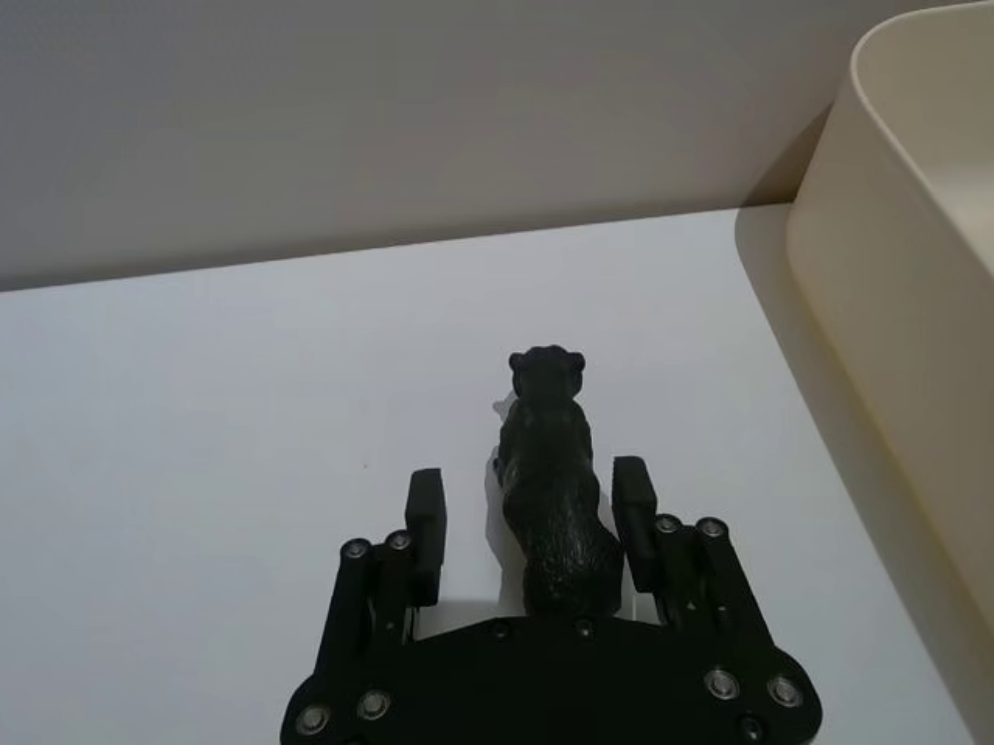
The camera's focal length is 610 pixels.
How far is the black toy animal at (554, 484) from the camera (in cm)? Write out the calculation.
Actual span: about 2.5 cm
Edge pixels: (503, 495), (597, 476)
Span in the image = sqrt((597 - 503)^2 + (495 - 476)^2) = 96 px
Distance = focal length * actual span / span in the image = 610 * 2.5 / 96 = 15.9 cm
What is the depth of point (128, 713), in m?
0.155
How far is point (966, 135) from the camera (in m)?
0.243
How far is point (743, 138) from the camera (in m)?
0.249
